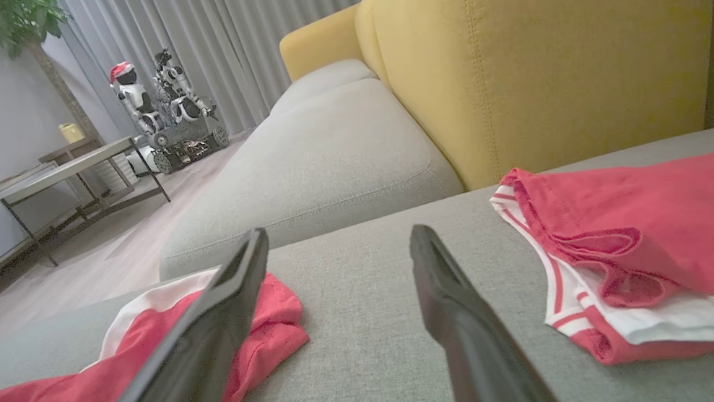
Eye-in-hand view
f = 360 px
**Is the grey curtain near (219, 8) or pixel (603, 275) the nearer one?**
pixel (603, 275)

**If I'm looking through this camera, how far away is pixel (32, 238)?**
approx. 6.1 ft

